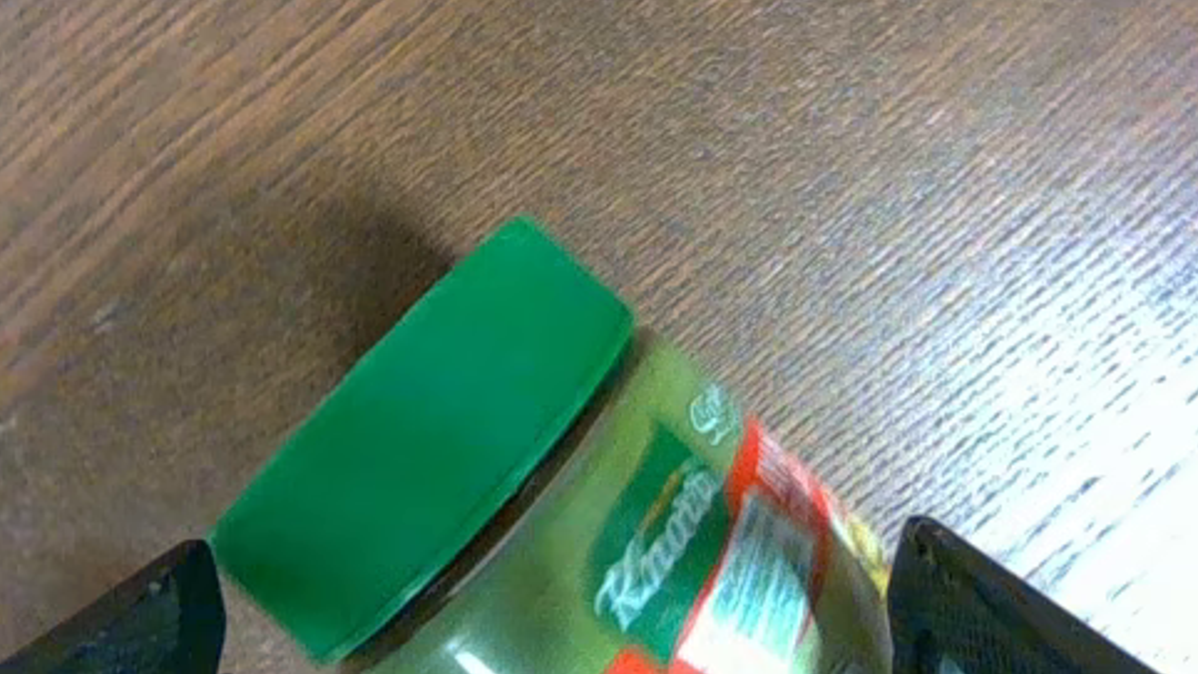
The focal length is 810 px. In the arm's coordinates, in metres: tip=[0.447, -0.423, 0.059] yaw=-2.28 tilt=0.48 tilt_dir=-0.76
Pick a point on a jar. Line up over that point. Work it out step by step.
Jar: at (530, 535)
Going straight down, the gripper lands at: (528, 583)
Error right in the image ~ 0.001 m
Error up in the image ~ 0.008 m
Image right, in the arm's axes = (cos(yaw), sin(yaw)) = (cos(-2.28), sin(-2.28)) = (-0.651, -0.759)
Image up, in the arm's axes = (-sin(yaw), cos(yaw)) = (0.759, -0.651)
Move = error right * image right + error up * image up = 0.001 * (-0.651, -0.759) + 0.008 * (0.759, -0.651) = (0.005, -0.006) m
New position = tip + move = (0.447, -0.423) + (0.005, -0.006) = (0.452, -0.429) m
Length of the move = sqrt(0.005**2 + (-0.006)**2) = 0.008 m
Lined up already (within 0.02 m)? 0.008 < 0.02, so yes
